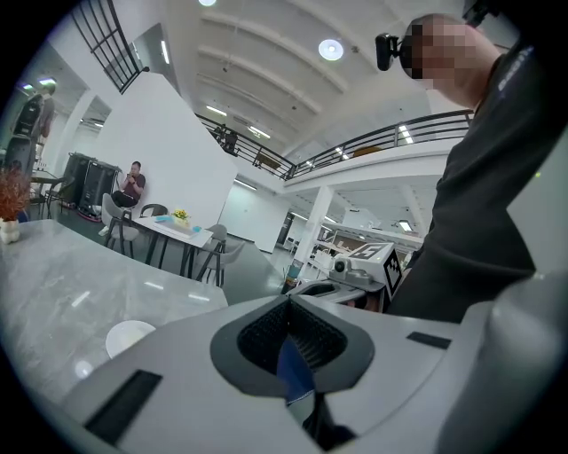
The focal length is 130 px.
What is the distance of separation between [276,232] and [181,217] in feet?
15.84

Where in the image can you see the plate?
[129, 336]

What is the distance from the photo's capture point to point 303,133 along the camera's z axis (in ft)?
16.60

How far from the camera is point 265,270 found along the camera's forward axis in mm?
3447

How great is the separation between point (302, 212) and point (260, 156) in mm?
3077

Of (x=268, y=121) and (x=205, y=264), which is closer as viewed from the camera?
(x=205, y=264)

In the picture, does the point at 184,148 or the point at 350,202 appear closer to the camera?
the point at 184,148

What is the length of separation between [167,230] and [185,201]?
6.334 feet

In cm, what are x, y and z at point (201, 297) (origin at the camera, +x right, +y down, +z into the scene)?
(-34.7, 28.5, 46.8)

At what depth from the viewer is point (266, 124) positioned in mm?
5574

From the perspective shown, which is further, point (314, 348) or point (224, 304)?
point (224, 304)

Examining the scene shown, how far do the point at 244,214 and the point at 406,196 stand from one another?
516.3 cm

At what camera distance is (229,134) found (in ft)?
12.69

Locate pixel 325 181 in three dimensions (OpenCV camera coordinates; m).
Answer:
(0.821, -0.991, 2.635)

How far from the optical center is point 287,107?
435.6 cm

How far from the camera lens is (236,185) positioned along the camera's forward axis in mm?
4919

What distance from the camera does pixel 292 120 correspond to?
4941mm

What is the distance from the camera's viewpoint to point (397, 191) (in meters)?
2.25
